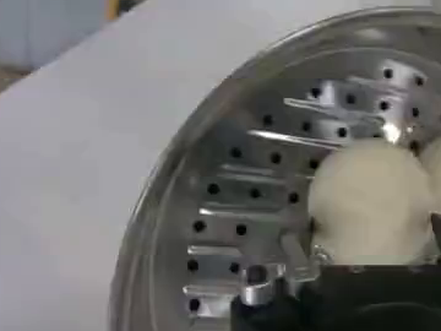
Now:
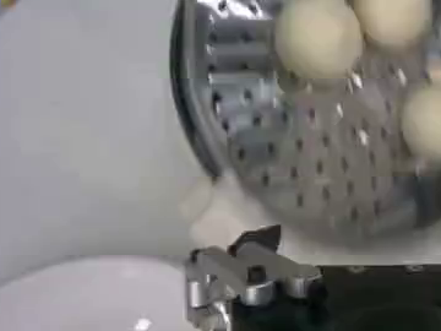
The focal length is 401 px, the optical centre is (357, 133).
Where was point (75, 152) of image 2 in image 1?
[60, 234]
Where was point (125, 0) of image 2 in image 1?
[159, 71]
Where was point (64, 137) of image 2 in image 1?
[52, 216]
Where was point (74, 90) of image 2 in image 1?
[78, 163]
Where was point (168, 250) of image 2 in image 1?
out of view
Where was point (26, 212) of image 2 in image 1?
out of view
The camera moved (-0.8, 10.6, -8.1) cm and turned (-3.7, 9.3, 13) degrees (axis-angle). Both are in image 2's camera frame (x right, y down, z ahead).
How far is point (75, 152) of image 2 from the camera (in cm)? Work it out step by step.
In image 1: (60, 234)
Lens distortion: too large to triangulate
Depth ≈ 37.4 cm
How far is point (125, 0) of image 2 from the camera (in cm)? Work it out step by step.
In image 1: (159, 71)
Lens distortion: small
With the camera's turn undone = (159, 71) rotated by (3.7, -9.3, -13) degrees = (55, 96)
Disparity in y = 96 - 0 = 96 px
Pixels from centre = 96 - 133 = -37 px
Depth = (focal length * move down - pixels from centre * move ahead) / disparity = (401 * 10.6 - (-37) * (-8.1)) / 96 = (4250.6 - 299.7) / 96 = 3950.9 / 96 = 41.2 cm
